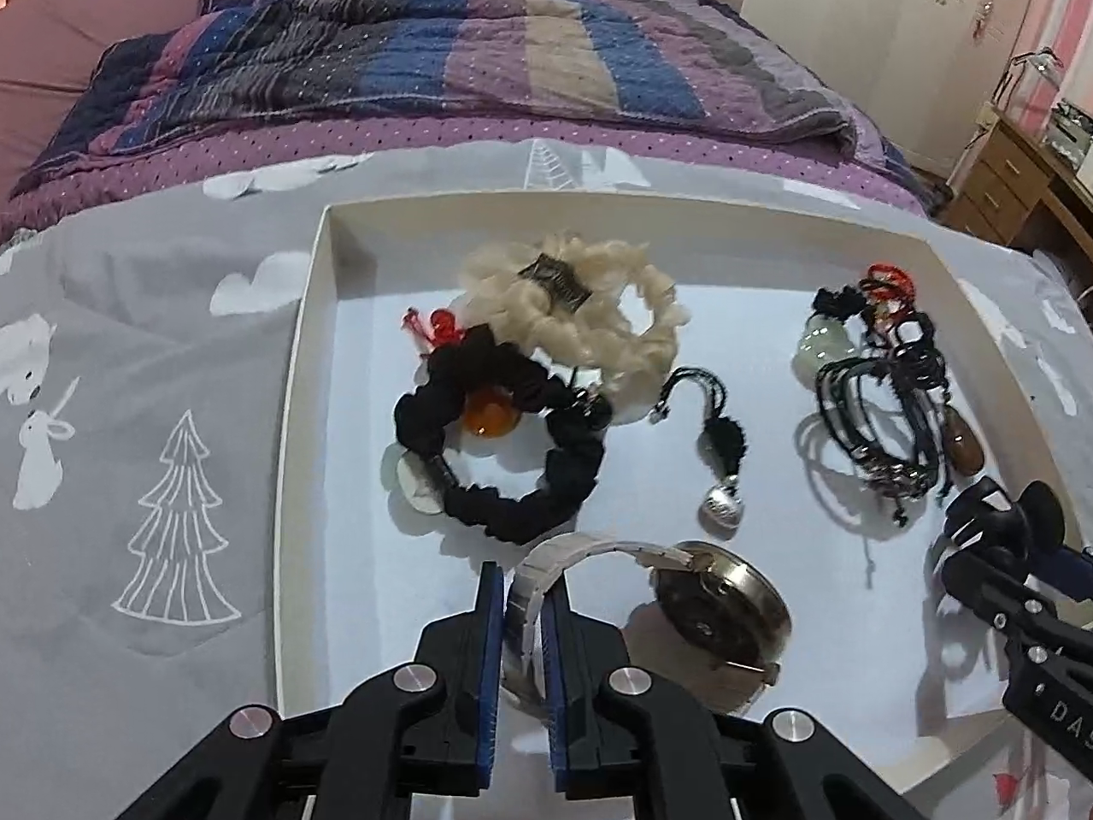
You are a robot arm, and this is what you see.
(1) As a diptych made by cutting this image in two, which panel shows the part of the white tray near (884, 661), left or right?
Solution: Right.
(2) Does a leftward nudge carry the white tray near (884, 661) away from the centre or toward the centre of the image?
Solution: Toward the centre.
